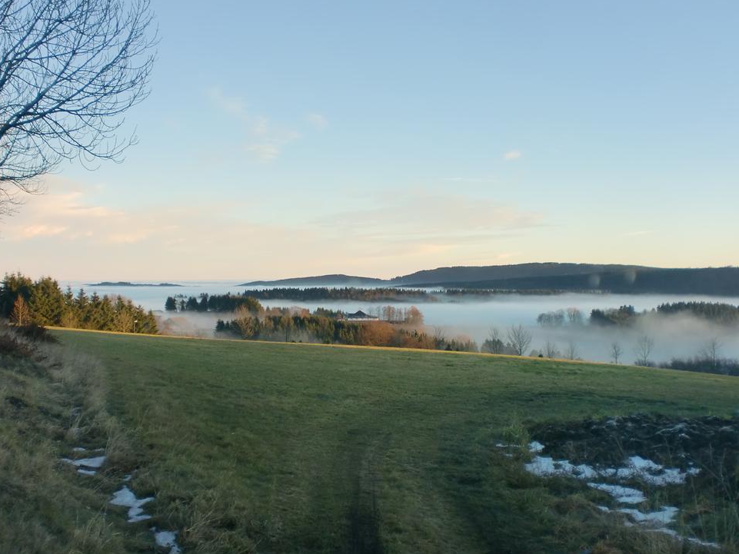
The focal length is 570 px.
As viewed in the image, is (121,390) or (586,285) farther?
(586,285)

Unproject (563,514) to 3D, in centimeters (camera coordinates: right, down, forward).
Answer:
(262, 322, 769)

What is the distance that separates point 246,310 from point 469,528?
2799 inches

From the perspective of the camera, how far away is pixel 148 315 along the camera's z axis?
2818 inches

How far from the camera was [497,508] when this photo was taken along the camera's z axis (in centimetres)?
805

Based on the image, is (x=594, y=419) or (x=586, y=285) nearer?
(x=594, y=419)

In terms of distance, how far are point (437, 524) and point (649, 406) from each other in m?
11.7

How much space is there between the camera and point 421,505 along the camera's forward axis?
26.3 feet

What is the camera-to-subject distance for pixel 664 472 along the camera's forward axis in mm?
8886

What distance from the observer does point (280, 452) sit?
10.4 meters

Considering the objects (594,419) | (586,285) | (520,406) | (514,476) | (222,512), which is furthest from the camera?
(586,285)

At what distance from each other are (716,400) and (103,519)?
1819 cm

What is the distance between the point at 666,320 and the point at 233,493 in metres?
65.7

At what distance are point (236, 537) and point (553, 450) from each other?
6.64 metres

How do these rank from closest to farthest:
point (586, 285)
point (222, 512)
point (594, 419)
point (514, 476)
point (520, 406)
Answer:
point (222, 512) < point (514, 476) < point (594, 419) < point (520, 406) < point (586, 285)

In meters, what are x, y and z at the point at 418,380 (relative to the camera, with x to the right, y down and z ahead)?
(1.79, 3.78, 20.69)

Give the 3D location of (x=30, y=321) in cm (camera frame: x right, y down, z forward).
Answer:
(-1282, 169, 2155)

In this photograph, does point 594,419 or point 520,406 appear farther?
point 520,406

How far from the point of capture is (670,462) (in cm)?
921

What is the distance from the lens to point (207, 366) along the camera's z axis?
2021 centimetres

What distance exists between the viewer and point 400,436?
12.3 meters

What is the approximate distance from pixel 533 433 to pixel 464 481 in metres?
3.47

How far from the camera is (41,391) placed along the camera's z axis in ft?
35.2
